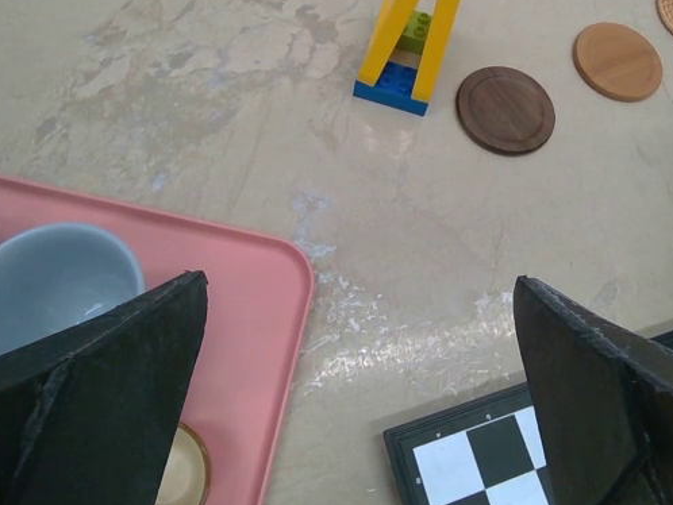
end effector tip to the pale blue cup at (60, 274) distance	234 mm
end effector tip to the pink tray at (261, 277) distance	244 mm
